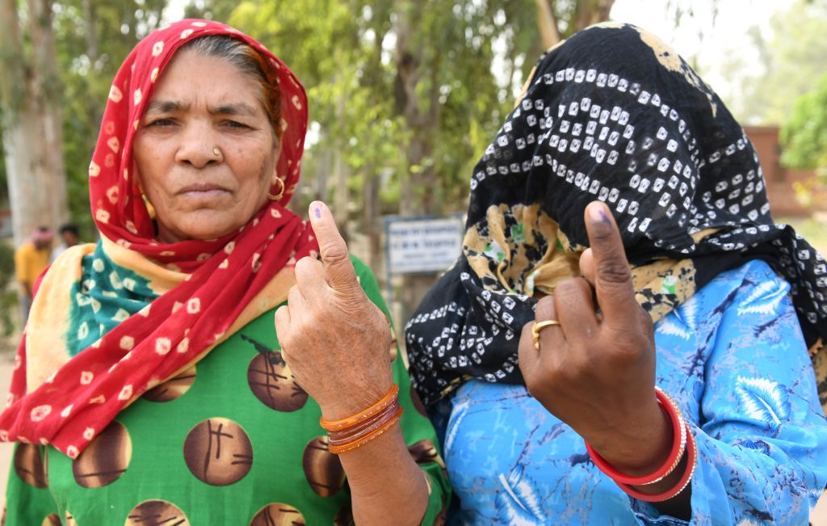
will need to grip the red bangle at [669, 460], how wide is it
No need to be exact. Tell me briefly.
About 6 cm, judging by the image.
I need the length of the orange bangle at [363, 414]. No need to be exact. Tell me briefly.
Best guess, 6 cm.
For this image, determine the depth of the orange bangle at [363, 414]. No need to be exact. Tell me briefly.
Maybe 83 cm.
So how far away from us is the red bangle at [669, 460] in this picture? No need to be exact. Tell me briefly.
Estimated at 75 cm.
